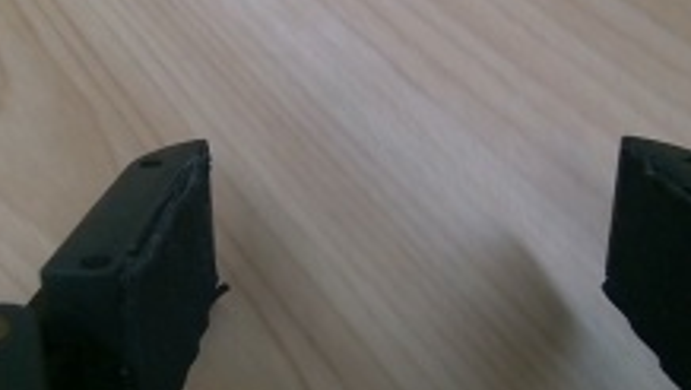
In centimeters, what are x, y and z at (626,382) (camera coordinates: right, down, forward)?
(4.6, 3.0, 11.4)

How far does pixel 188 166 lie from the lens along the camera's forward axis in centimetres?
8.4

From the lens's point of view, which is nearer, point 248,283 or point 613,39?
point 248,283

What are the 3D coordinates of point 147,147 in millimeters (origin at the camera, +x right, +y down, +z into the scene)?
(-34, -8, 117)

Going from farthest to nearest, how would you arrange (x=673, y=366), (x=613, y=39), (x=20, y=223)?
(x=613, y=39) > (x=20, y=223) > (x=673, y=366)

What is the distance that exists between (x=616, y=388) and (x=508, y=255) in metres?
0.03

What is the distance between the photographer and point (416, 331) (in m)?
0.11

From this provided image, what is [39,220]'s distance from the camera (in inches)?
4.39

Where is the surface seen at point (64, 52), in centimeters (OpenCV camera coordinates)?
(-5.0, -2.5, 12.1)

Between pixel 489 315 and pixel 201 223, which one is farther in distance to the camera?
pixel 489 315

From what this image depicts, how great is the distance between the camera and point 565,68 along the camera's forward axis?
5.19 inches

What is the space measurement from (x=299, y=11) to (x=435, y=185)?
4.2 centimetres

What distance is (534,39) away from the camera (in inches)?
5.23

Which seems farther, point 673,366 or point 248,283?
point 248,283

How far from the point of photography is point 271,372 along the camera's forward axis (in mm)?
109

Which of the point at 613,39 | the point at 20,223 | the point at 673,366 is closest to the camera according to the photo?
the point at 673,366

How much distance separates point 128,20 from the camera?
12.4 centimetres

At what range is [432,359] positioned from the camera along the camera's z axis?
11.2 cm

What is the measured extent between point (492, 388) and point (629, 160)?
0.144 ft

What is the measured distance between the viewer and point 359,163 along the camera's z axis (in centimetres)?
12.1

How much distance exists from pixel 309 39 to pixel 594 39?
5.7 centimetres

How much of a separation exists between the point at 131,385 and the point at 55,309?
0.01m
